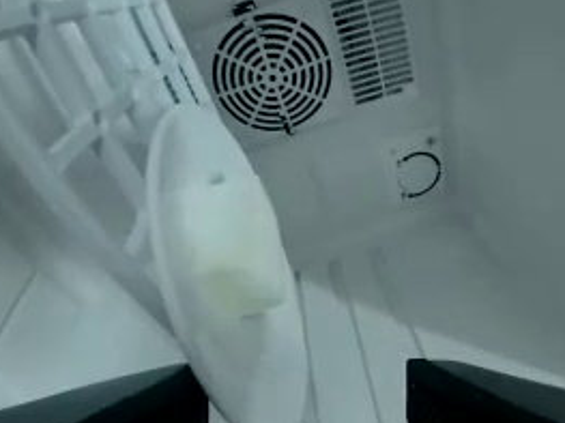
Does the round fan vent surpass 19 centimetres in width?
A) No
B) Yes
A)
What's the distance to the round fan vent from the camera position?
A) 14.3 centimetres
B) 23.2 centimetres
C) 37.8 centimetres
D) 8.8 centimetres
B)
